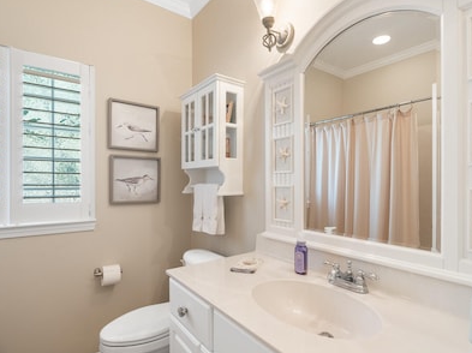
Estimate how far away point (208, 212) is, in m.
1.812
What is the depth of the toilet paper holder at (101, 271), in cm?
185.4
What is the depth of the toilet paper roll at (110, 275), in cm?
185.4
